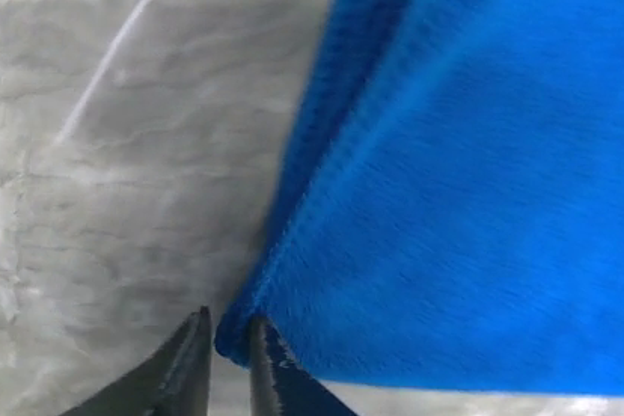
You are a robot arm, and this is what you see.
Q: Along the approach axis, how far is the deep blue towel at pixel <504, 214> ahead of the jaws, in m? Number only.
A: 0.031
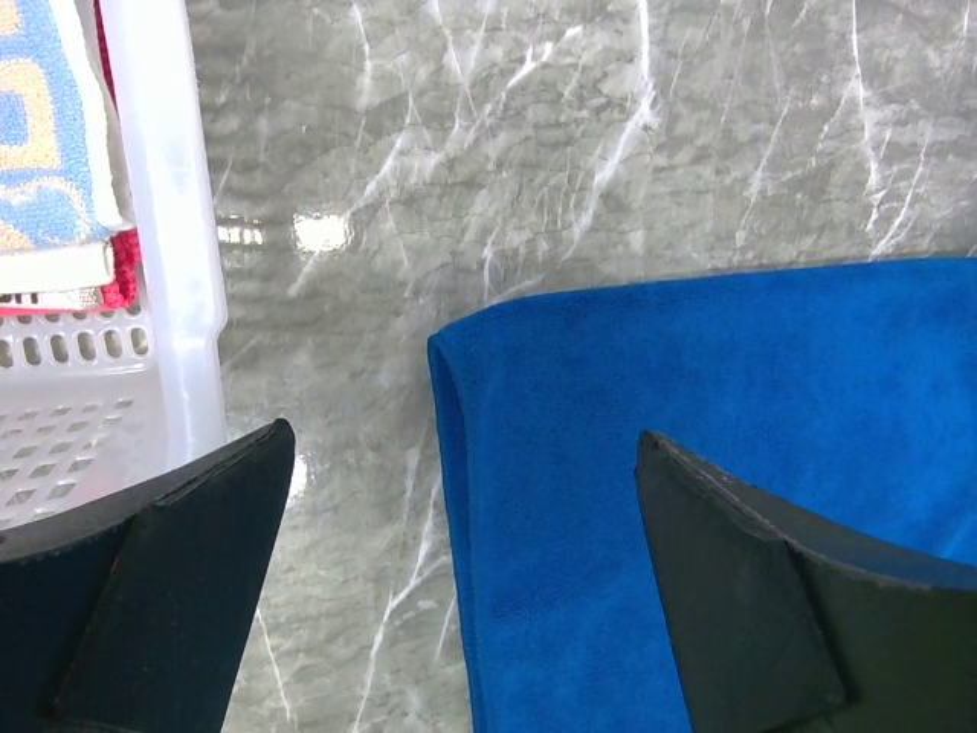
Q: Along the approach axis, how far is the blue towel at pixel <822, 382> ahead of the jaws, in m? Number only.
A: 0.108
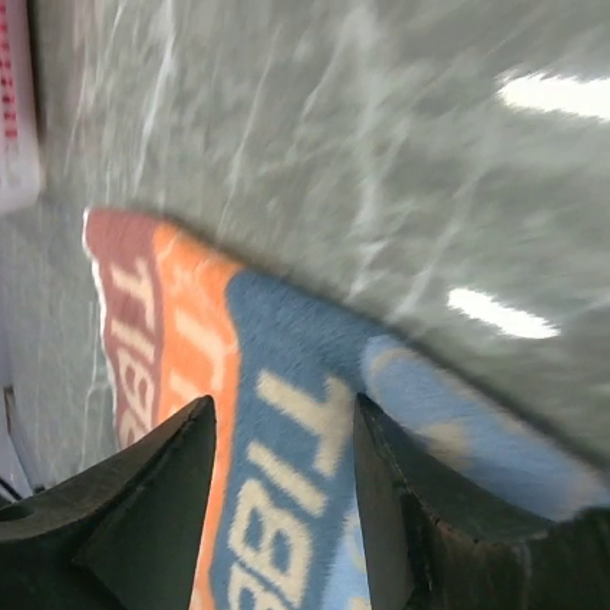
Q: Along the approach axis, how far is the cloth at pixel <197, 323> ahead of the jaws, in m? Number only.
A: 0.058
